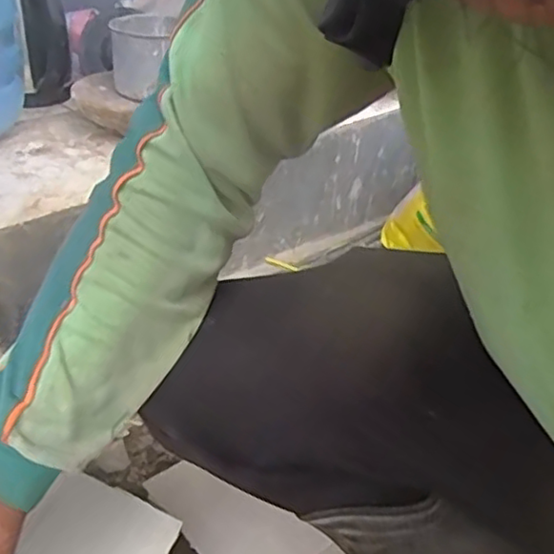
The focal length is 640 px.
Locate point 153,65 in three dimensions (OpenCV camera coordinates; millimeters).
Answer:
(-174, -299, 873)

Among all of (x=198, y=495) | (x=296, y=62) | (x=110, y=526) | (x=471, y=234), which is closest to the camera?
(x=471, y=234)

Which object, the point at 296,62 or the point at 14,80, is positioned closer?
the point at 296,62

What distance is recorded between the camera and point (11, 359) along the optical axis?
398 mm

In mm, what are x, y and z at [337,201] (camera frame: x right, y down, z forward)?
(104, -135, 1134)

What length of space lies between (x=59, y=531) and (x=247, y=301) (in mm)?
226

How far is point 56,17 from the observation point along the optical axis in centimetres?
93.4

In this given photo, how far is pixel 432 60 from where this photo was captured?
25.3cm

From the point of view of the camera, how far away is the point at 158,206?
395mm

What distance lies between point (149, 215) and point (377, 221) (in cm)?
85.8

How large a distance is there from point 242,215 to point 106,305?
11.0cm

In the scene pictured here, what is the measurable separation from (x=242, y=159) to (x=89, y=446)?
20.5 cm

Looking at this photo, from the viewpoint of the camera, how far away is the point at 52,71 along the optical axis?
3.116 ft

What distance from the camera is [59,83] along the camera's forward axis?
0.967 m

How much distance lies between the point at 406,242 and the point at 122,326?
78.5 centimetres

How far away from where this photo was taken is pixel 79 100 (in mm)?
872

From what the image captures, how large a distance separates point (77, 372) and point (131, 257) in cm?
7.6

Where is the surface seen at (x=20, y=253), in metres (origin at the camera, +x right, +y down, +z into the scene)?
(-0.288, -0.027, 0.703)

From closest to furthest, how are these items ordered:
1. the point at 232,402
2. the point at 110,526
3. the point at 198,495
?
the point at 232,402 → the point at 110,526 → the point at 198,495

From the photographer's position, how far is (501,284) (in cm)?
27.7

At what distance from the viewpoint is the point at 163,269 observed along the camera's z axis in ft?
1.346

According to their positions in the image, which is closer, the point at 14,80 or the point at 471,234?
the point at 471,234

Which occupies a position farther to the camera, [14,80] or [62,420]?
[14,80]
